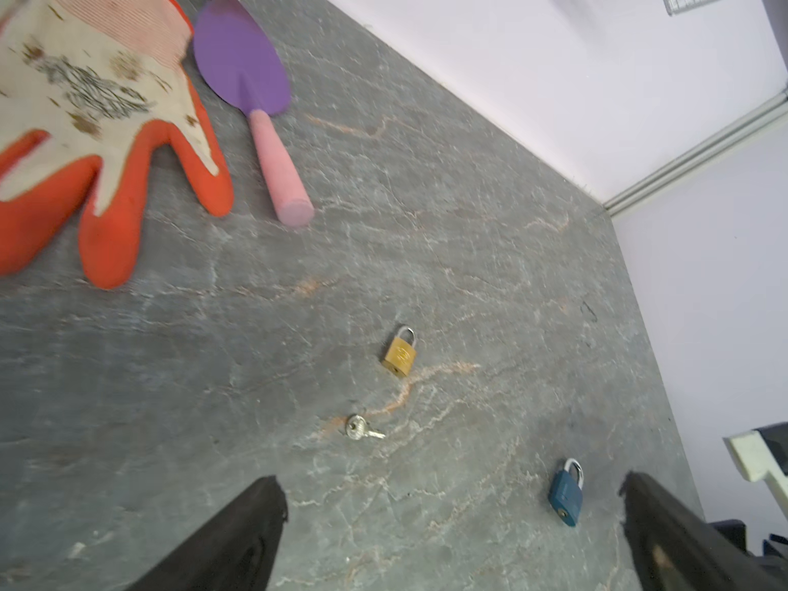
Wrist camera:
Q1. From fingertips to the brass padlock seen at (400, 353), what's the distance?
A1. 8.0 inches

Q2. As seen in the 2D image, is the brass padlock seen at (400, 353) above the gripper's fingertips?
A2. yes

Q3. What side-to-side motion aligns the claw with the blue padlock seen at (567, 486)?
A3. 5.2 inches to the right

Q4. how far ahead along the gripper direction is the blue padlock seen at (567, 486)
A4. 7.1 inches

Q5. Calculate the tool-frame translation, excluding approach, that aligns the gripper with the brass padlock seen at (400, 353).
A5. 1.4 inches to the left, then 3.2 inches down

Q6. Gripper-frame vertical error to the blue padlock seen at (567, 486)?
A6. 9.4 inches down

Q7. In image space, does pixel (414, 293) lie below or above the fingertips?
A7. above

